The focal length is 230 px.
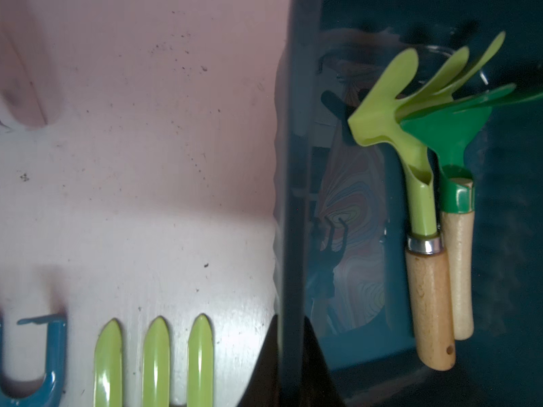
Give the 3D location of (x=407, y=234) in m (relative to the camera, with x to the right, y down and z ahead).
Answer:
(0.094, 0.020, 0.150)

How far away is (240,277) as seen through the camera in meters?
0.159

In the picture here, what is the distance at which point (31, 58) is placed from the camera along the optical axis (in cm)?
13.4

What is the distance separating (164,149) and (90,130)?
4.1cm

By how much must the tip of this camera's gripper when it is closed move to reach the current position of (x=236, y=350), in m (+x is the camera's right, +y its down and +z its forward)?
(-0.031, 0.048, 0.068)

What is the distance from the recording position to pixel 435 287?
142 mm

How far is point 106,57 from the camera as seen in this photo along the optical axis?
5.44 inches

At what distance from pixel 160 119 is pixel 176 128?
0.011 meters

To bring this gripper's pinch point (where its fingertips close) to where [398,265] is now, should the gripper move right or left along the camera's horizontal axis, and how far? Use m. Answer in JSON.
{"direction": "right", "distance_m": 0.084}

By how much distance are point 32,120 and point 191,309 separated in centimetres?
13.4

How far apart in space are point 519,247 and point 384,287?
0.088 metres

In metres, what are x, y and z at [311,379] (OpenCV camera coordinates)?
(0.011, 0.045, 0.063)

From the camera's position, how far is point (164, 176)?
14.8cm

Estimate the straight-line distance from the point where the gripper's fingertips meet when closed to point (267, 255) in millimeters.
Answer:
66

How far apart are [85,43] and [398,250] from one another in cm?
22.7

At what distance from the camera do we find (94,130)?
0.141 metres

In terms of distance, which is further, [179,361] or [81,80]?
[179,361]

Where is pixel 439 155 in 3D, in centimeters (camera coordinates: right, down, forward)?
(10.4, -2.8, 13.3)

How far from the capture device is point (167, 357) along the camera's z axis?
0.514 feet

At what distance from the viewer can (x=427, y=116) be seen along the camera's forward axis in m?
0.120

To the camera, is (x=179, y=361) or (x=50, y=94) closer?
(x=50, y=94)

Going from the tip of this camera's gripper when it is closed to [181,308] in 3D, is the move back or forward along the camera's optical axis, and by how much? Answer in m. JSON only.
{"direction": "forward", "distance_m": 0.061}

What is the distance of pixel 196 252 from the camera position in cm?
15.4

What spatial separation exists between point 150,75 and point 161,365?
172 mm
